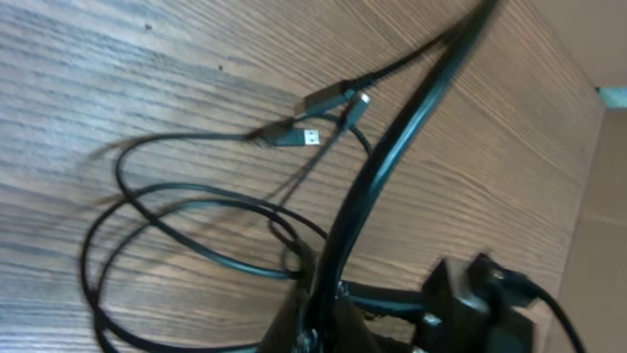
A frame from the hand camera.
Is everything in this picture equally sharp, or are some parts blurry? Some parts are blurry, especially the dark object at the lower right.
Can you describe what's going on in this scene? Black cables lie in loose loops on a wood-grain surface, with a few connector ends near the middle. A thick black cable runs up through the foreground, and a blurry dark object sits at the lower right. A plain beige area borders the surface on the right.
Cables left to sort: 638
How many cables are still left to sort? There are 638 cables left to sort.
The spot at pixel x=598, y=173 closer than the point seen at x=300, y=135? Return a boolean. false
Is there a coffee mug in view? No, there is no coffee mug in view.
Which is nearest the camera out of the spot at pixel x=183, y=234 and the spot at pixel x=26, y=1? the spot at pixel x=26, y=1
